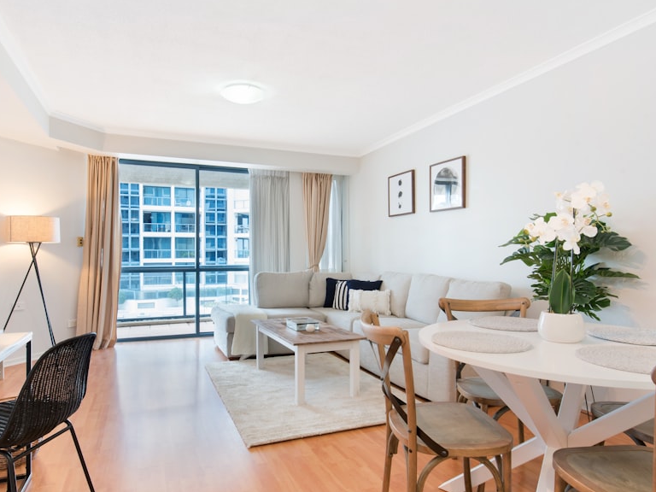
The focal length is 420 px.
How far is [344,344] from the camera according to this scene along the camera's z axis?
10.8 feet

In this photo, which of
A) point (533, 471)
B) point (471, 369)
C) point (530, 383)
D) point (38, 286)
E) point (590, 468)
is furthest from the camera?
point (38, 286)

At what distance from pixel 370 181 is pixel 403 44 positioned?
116 inches

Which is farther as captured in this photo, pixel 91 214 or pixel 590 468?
pixel 91 214

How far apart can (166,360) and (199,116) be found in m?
2.60

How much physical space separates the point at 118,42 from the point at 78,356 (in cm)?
215

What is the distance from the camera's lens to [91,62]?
3053 millimetres

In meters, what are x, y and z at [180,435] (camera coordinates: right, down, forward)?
(-0.94, 1.21, 2.58)

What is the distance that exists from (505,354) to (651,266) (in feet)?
5.93

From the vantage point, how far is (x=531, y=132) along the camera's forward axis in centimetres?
347

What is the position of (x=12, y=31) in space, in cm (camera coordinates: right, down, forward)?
(-200, -136, 258)

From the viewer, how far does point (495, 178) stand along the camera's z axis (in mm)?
3805

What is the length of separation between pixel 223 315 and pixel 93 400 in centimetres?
163

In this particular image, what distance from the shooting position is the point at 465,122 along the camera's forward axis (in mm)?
4134

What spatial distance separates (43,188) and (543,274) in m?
4.97

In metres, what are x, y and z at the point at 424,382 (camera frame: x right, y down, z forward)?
(0.73, 1.04, 3.21)

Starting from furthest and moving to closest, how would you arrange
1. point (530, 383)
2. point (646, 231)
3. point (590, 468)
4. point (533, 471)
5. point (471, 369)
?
point (471, 369) → point (646, 231) → point (533, 471) → point (530, 383) → point (590, 468)

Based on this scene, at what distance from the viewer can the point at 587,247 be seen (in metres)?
2.76

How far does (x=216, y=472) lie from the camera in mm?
2152

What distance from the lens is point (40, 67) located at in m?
3.11

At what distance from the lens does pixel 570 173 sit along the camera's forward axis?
315cm

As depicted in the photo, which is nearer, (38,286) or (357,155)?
(38,286)
